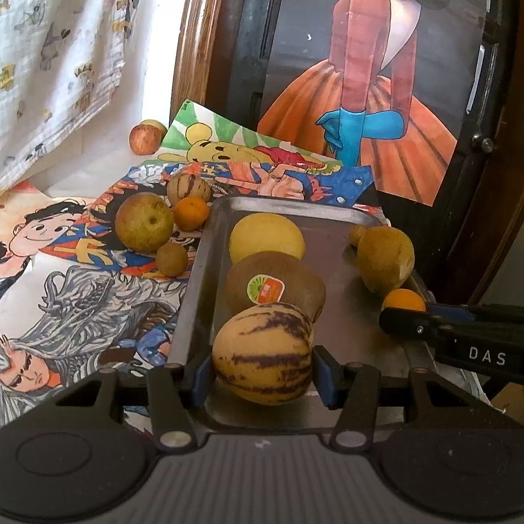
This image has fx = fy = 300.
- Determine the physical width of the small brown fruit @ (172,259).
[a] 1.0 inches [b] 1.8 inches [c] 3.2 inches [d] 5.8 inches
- a
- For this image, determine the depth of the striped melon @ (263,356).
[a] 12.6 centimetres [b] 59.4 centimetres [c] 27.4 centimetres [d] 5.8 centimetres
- a
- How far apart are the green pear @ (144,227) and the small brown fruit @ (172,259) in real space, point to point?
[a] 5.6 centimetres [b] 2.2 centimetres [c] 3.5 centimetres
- c
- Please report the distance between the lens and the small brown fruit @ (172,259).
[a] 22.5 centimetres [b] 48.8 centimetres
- a
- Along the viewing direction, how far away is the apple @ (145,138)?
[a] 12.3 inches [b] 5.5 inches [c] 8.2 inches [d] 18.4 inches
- d
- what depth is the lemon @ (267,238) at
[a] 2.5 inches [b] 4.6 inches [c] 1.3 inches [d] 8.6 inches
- d
